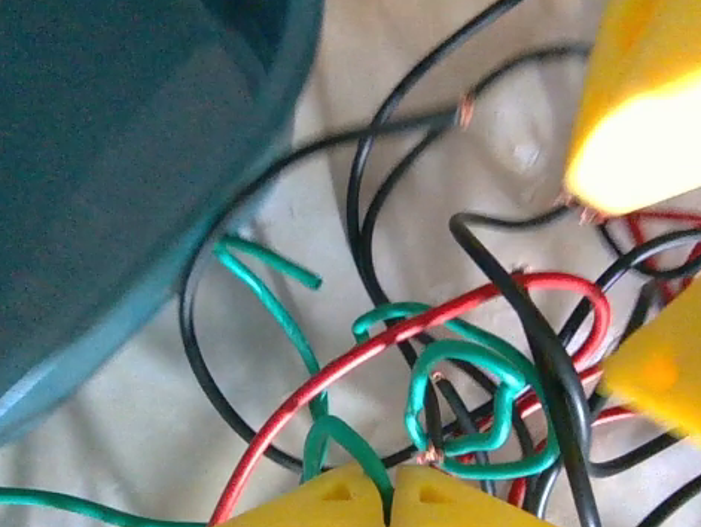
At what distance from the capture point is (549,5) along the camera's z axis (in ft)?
0.568

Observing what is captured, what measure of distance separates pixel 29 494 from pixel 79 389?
2.7 cm

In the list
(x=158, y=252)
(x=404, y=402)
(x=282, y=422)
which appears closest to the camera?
(x=158, y=252)

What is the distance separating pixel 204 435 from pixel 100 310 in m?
0.069

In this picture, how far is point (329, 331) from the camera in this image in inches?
6.13

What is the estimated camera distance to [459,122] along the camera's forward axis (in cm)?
16.6

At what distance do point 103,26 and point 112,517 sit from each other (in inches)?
5.10

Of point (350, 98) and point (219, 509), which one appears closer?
point (219, 509)

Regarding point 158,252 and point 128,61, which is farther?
point 128,61

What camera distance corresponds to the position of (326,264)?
159mm

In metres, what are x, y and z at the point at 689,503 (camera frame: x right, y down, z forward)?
(0.090, 0.064, 0.147)

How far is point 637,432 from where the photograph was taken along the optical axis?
15.0 cm

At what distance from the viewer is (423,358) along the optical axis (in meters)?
0.119

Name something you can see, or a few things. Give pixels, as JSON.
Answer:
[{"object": "green cable", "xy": [295, 334]}]

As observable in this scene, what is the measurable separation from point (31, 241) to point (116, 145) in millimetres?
34

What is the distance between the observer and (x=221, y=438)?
0.151m

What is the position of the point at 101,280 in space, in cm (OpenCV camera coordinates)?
(-3.8, 0.3, 9.3)

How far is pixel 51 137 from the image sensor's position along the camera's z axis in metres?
0.162
